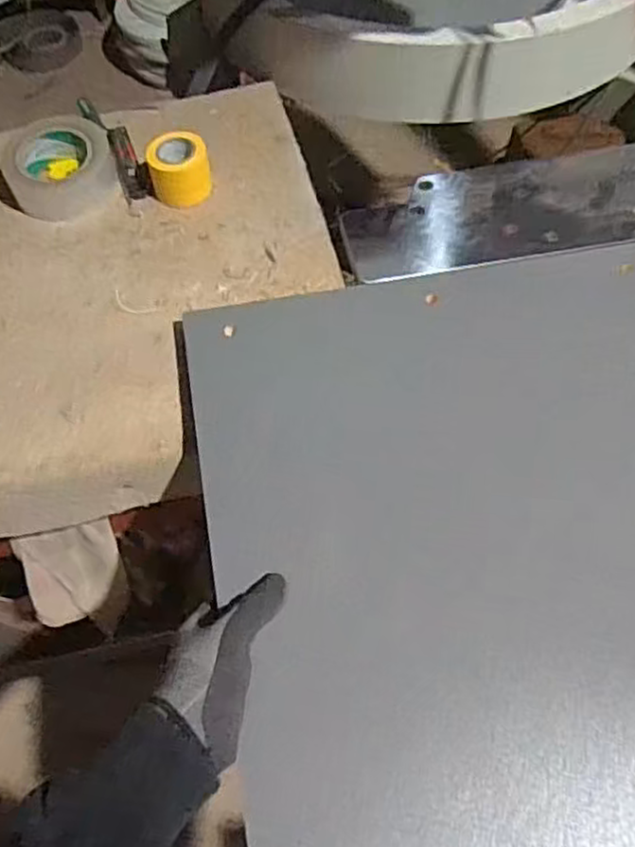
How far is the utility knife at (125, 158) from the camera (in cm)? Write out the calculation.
Edge pixels: (117, 126), (139, 200)
Physical span across the view ≈ 9.1 cm
Apparent span = √((139 - 117)² + (200 - 126)²) = 77 px
Focal length ≈ 710 px
Depth = focal length × physical span / apparent span = 710 × 9.1 / 77 = 83.9 cm
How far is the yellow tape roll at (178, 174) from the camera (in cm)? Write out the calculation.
Edge pixels: (178, 131), (178, 209)
Physical span across the view ≈ 8.6 cm
Apparent span = 209 - 131 = 78 px
Depth = focal length × physical span / apparent span = 710 × 8.6 / 78 = 78.3 cm
